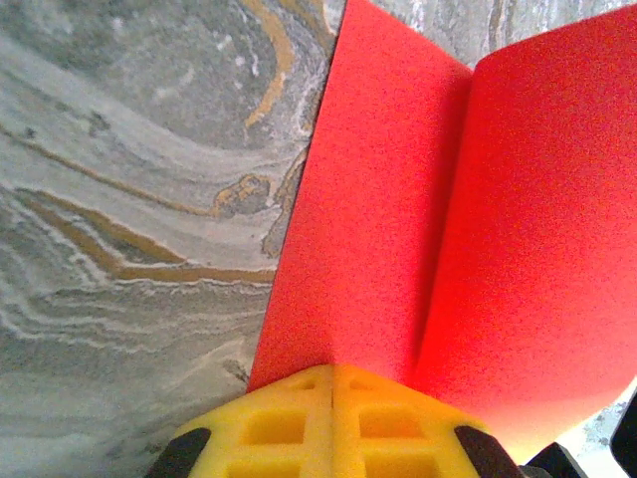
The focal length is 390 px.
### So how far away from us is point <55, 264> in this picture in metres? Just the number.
0.048

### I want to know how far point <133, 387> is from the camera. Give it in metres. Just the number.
0.062

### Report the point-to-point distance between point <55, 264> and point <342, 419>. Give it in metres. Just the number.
0.049

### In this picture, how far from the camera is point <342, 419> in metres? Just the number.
0.065

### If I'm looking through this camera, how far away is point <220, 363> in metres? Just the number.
0.071

